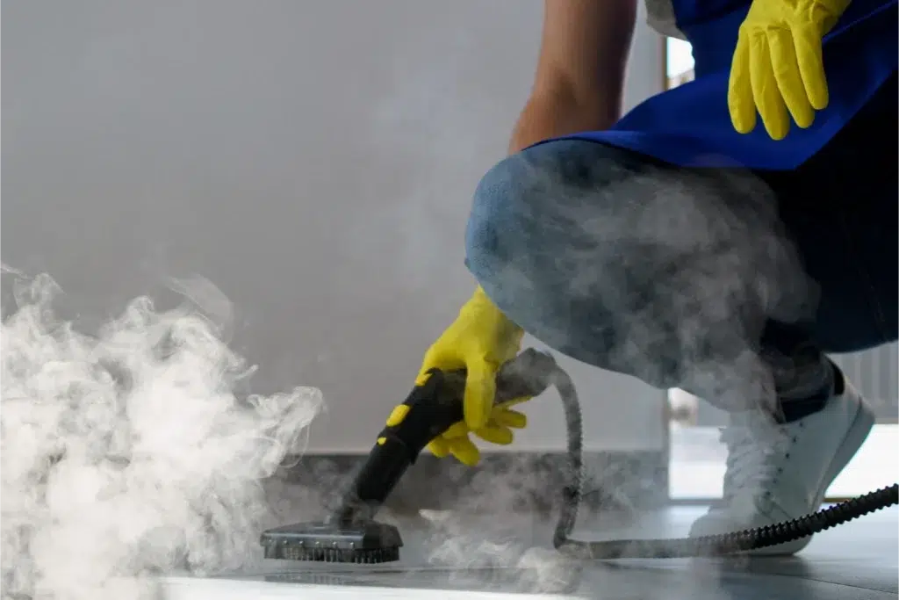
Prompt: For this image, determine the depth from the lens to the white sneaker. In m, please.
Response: 1.46

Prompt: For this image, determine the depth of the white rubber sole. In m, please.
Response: 1.50

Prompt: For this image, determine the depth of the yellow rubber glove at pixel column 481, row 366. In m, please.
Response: 1.44

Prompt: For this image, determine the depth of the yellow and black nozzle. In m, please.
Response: 1.37

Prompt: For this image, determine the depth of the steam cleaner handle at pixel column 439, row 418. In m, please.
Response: 1.41

